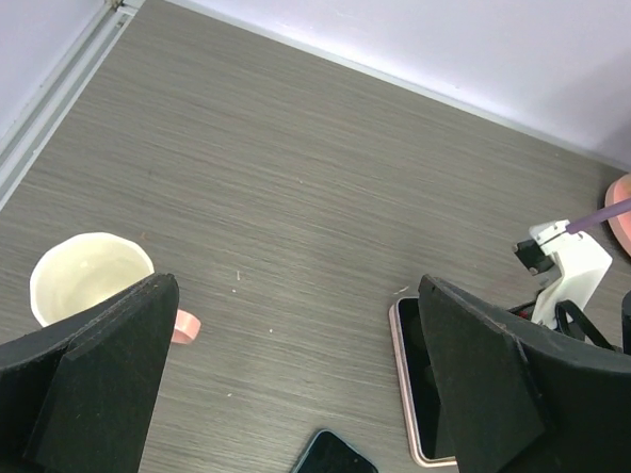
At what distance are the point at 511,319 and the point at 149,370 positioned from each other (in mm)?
100

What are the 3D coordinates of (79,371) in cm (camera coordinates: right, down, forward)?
(-4.8, 2.7, 8.3)

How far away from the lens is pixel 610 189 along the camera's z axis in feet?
2.065

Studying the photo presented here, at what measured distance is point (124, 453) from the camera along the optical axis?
4.14 inches

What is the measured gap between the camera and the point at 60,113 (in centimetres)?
46.8

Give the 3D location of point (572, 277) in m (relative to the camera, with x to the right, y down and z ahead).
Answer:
(0.170, 0.027, 0.277)

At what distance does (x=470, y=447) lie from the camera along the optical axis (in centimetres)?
10.7

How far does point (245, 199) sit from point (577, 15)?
0.478m

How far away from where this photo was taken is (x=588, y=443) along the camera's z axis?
0.210 feet

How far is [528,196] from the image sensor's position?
60.1cm

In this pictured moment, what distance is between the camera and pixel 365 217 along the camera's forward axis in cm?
51.2

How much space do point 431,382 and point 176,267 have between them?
0.287 meters

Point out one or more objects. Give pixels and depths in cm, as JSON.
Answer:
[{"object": "cup", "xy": [77, 277], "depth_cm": 29.2}]

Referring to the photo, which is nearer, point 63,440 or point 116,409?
point 63,440

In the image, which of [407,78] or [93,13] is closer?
[93,13]

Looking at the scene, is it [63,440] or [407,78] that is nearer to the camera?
[63,440]

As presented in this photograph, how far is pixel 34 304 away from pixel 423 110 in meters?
0.546

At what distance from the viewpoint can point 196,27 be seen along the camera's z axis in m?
0.580
